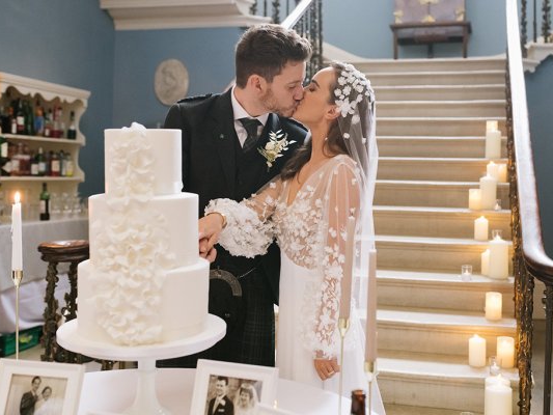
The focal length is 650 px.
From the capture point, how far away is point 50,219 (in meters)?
5.54

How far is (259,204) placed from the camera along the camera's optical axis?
1.99m

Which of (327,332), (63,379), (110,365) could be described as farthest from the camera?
(110,365)

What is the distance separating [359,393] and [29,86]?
16.1ft

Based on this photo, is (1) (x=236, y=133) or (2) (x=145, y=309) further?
(1) (x=236, y=133)

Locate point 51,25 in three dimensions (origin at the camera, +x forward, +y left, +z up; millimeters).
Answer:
(6128, 2127, 1720)

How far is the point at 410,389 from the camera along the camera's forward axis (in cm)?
336

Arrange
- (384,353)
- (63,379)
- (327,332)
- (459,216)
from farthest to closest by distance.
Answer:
(459,216), (384,353), (327,332), (63,379)

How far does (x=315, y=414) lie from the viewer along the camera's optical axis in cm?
137

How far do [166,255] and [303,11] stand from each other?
480cm

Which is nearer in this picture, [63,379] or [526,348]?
[63,379]

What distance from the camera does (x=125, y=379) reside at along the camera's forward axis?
1.59 m

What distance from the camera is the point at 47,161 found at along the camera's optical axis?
231 inches

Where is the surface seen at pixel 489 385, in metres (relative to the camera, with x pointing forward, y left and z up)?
(2.93, -0.96, -0.80)

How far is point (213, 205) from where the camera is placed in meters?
1.94

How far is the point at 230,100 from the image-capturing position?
2.09 meters

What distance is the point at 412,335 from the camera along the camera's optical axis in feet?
12.0

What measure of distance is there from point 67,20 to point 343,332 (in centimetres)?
602

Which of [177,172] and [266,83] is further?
[266,83]

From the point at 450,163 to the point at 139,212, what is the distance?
417 cm

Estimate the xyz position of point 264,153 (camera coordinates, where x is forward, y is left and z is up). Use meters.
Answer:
(2.02, 0.04, 0.17)

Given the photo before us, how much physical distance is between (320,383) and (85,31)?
579 cm

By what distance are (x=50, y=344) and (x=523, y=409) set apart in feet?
6.59
